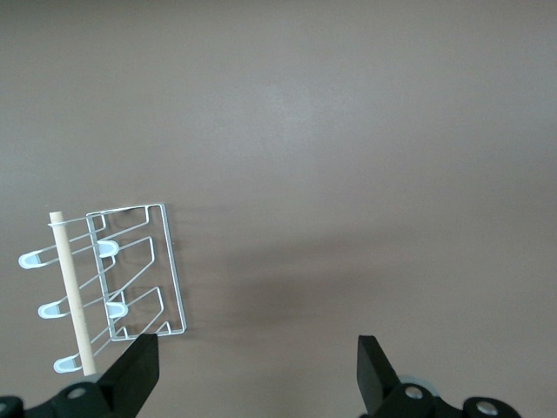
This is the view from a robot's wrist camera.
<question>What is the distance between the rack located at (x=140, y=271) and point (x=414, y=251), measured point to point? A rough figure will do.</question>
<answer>46 centimeters</answer>
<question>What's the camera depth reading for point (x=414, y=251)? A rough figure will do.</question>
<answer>55 centimeters</answer>
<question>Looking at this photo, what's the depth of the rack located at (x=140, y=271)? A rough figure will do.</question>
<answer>57 centimeters</answer>
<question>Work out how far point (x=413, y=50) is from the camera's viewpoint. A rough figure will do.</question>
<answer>51 centimeters</answer>
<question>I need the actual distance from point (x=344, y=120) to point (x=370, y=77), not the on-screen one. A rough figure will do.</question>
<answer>8 centimeters</answer>
